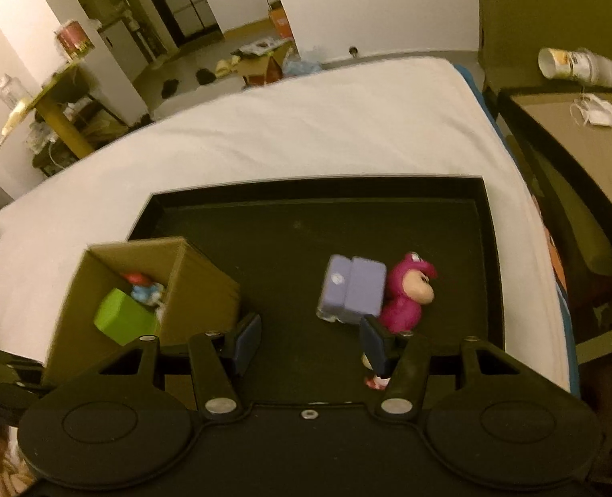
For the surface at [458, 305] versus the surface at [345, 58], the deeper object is the surface at [345, 58].
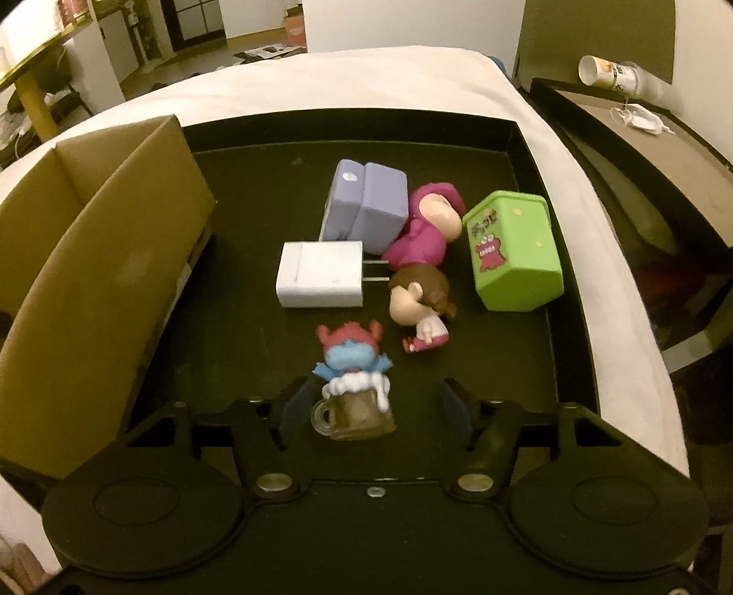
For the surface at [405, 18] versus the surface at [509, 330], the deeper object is the surface at [405, 18].
